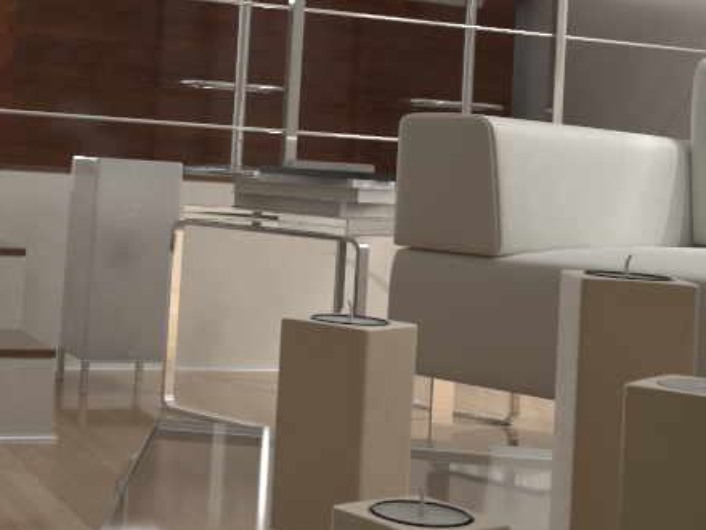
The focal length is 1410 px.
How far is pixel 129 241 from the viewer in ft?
9.42

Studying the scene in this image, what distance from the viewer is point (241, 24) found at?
4.21 m

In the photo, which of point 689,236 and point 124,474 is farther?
point 689,236

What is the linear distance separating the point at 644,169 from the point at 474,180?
46 cm

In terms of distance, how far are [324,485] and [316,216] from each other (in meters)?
1.63

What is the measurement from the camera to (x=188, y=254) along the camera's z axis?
3273 mm

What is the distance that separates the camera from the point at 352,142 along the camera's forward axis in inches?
192

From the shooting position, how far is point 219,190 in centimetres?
329

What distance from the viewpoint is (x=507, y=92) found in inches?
203

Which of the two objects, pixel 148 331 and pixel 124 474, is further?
pixel 148 331

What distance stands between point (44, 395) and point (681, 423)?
1.79 m

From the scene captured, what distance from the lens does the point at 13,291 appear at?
2.59 metres

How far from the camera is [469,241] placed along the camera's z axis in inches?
82.2

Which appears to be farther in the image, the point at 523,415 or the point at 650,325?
the point at 523,415

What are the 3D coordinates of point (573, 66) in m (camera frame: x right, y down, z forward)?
(0.76, -0.69, 4.96)

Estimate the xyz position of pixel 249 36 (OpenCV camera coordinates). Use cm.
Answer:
(-31, -69, 422)

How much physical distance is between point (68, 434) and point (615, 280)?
5.76 ft

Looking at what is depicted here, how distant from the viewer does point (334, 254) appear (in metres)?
3.45

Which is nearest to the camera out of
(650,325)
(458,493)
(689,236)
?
(650,325)

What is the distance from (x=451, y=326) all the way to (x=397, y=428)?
3.86 ft

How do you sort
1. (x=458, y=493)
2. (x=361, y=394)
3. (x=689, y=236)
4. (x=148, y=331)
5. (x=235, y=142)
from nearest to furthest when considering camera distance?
(x=361, y=394)
(x=458, y=493)
(x=689, y=236)
(x=148, y=331)
(x=235, y=142)

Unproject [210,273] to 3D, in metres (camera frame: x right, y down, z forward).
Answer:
(-0.33, 0.02, 3.30)

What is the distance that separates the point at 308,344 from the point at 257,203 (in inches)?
71.1
